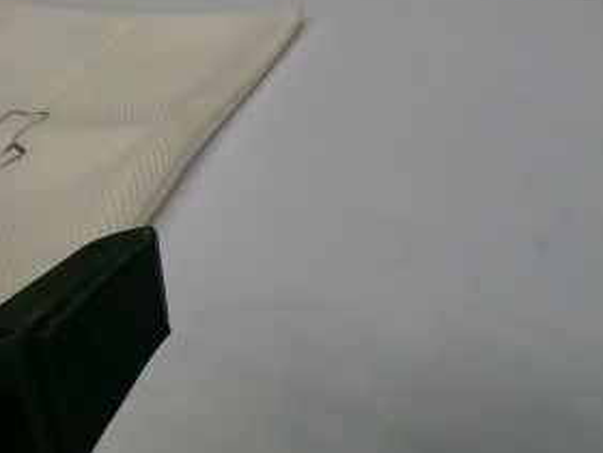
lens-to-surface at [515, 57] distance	295 mm.
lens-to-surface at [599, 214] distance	201 mm.
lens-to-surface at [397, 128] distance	262 mm.
